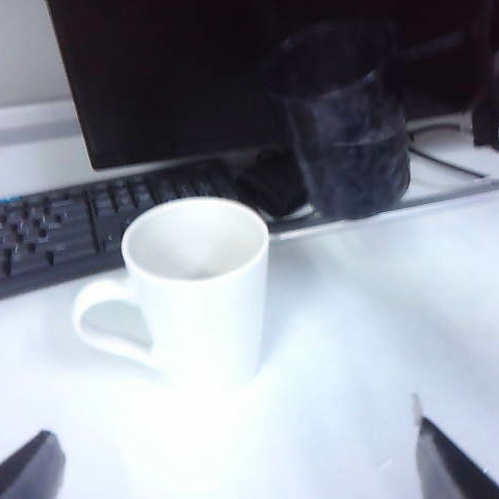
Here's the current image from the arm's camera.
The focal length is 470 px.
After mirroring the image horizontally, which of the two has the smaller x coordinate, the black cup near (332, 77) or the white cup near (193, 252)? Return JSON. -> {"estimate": "the black cup"}
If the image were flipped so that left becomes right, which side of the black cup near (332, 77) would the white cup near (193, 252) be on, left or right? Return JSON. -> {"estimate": "right"}
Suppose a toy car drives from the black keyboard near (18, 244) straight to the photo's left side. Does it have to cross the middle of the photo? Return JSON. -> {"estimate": "no"}
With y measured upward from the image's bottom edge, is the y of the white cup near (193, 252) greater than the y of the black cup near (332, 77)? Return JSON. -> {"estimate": "no"}
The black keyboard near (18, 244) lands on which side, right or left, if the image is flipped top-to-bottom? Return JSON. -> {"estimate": "left"}
